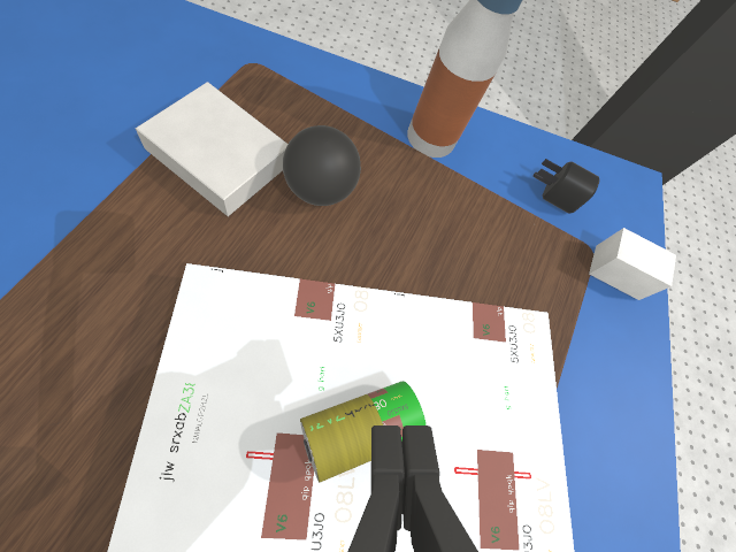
### I want to know how far the charger at (567, 185) is from the camera. [m]
The charger at (567, 185) lies at roughly 0.338 m from the camera.

### Can you see whether the battery at (351, 428) or the bottle at (461, 74) is farther from the camera?
Between the battery at (351, 428) and the bottle at (461, 74), the object deeper in the scene is the bottle.

### depth from camera for the spot at pixel (528, 304)
[m]
The spot at pixel (528, 304) has a depth from the camera of 0.321 m.

### From where the camera is, is the spot at pixel (225, 206) the more distant one compared to the book at (314, 359)? Reply YES or NO.
YES

### Estimate the distance from the camera to the block at (633, 265). [m]
Measured from the camera, the block at (633, 265) is 0.314 m away.

